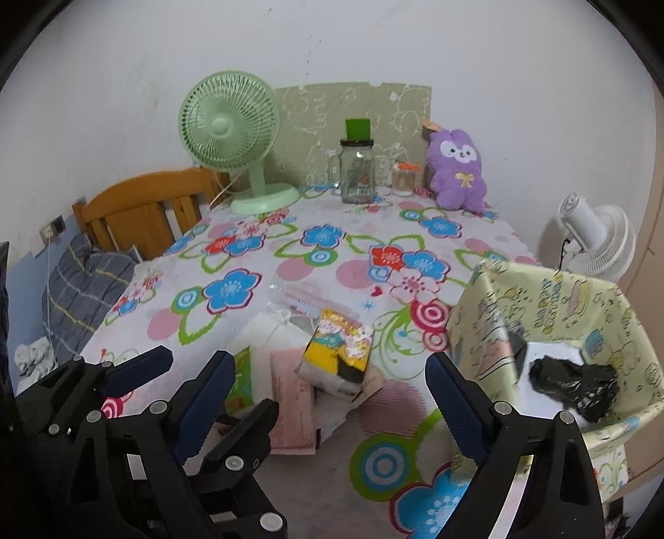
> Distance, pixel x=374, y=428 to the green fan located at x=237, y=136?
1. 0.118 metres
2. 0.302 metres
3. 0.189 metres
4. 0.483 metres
4.
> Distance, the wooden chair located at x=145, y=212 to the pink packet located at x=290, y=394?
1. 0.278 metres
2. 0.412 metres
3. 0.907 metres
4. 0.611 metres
3.
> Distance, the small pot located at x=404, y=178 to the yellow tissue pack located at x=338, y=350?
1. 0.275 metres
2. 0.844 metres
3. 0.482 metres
3.
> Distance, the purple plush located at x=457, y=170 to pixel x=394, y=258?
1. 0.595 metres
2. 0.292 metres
2.
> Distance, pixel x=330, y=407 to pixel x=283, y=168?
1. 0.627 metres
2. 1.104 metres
1.
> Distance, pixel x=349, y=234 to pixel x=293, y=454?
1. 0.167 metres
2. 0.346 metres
2.
